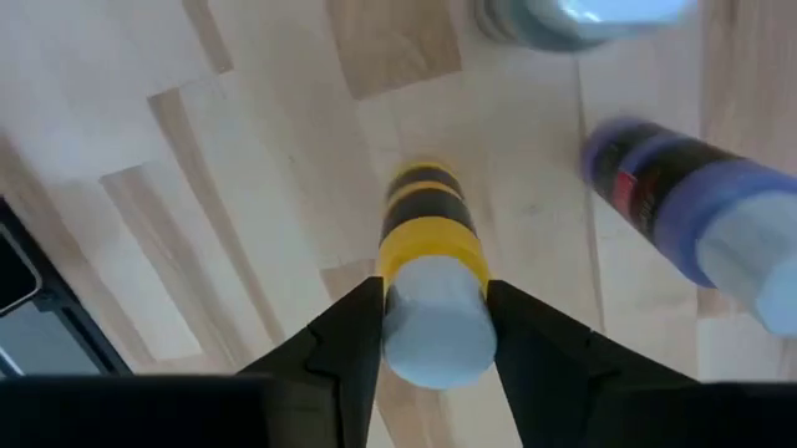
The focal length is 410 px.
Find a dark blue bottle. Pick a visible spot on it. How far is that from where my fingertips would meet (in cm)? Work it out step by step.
Where the fingertips would meet: at (439, 296), depth: about 10.9 cm
Dark blue bottle: at (680, 205), depth: about 10.8 cm
Forward = object depth - fingertip depth = 10.8 - 10.9 = -0.1 cm
Right of the fingertips: about 6.5 cm
Down from the fingertips: about -2.4 cm
Straight-line distance = sqrt(forward^2 + right^2 + down^2) = sqrt((-0.1)^2 + 6.5^2 + (-2.4)^2) = 6.9 cm
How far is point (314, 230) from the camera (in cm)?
19.6
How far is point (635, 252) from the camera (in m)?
0.188
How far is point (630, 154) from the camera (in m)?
0.137
